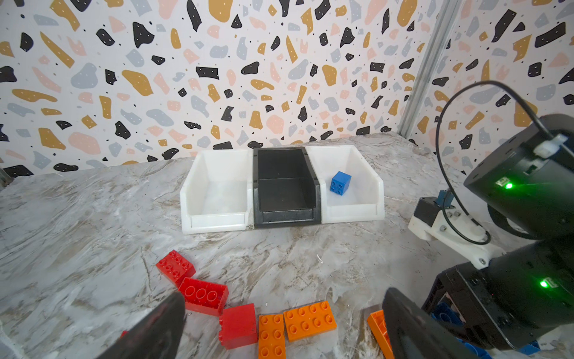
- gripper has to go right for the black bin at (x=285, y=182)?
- Yes.
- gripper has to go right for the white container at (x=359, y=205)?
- Yes.
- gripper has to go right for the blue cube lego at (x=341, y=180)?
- Yes.
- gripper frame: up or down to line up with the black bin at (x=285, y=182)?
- Down.
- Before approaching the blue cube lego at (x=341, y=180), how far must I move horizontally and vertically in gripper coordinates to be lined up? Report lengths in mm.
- Right 136 mm; down 95 mm.
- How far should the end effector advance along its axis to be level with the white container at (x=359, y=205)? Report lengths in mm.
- ~259 mm.
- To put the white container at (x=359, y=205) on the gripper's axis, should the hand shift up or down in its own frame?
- Down.
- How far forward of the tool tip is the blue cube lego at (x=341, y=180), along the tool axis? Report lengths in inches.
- ~13.6 in.
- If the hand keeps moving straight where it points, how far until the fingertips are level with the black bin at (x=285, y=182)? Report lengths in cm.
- ~38.6 cm.
